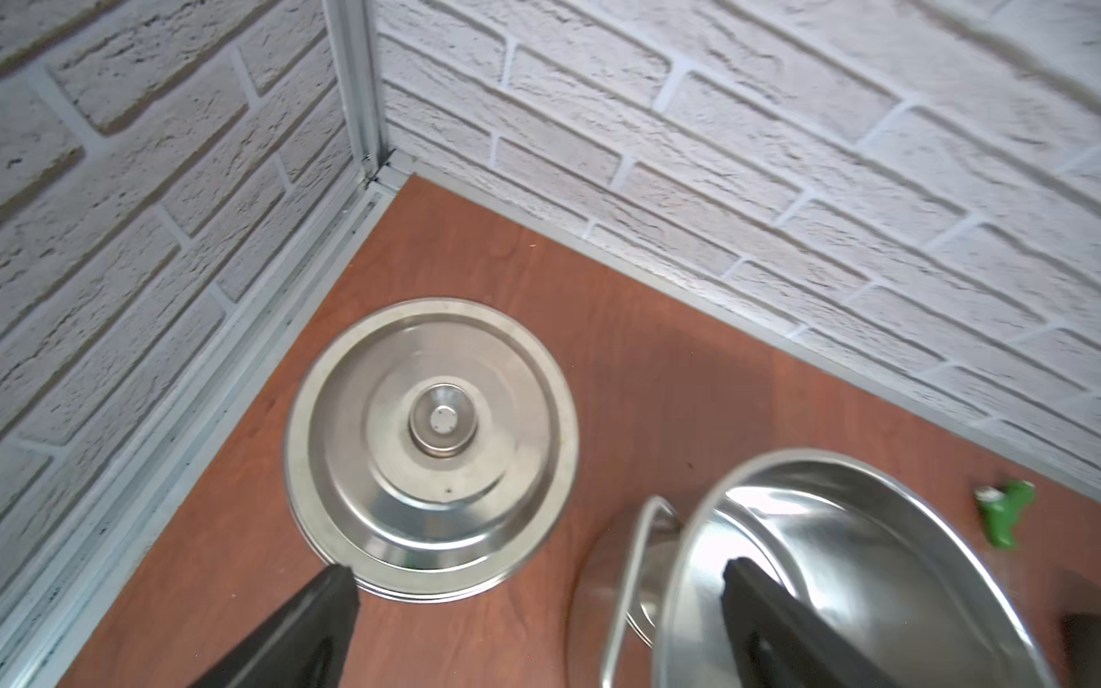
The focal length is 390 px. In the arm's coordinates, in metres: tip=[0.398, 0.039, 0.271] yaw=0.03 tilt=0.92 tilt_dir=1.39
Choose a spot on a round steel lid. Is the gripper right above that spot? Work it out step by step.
Round steel lid: pixel (430, 460)
Spot straight below the gripper: (462, 546)
Error right in the image: about -0.034 m
Error up in the image: about 0.065 m
Image right, in the arm's axes = (cos(yaw), sin(yaw)) = (cos(0.03), sin(0.03)) = (1.000, 0.030)
Image up, in the arm's axes = (-sin(yaw), cos(yaw)) = (-0.030, 1.000)
Move = error right * image right + error up * image up = -0.034 * (1.000, 0.030) + 0.065 * (-0.030, 1.000) = (-0.036, 0.064) m
Target = tip + move = (0.398, 0.039) + (-0.036, 0.064) = (0.362, 0.103) m
Length of the move = sqrt((-0.036)^2 + 0.064^2) = 0.073 m
Lined up (within 0.02 m)? 0.073 >= 0.02, so no
